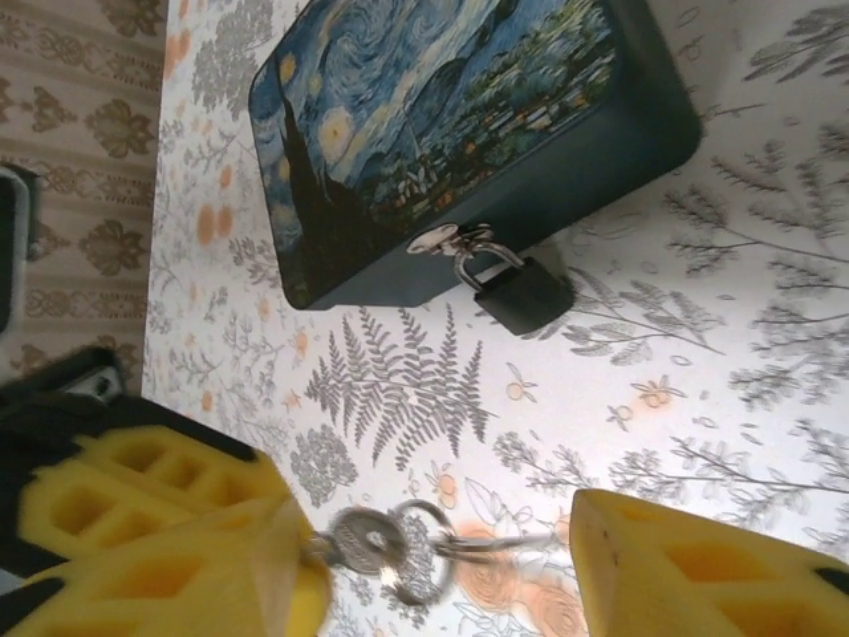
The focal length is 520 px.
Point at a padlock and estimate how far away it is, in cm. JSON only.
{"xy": [523, 297], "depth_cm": 21.1}
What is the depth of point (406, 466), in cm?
29.2
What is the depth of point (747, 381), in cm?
17.6
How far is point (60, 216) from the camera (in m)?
0.585
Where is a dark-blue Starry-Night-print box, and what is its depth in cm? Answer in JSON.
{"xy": [407, 116], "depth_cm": 18.5}
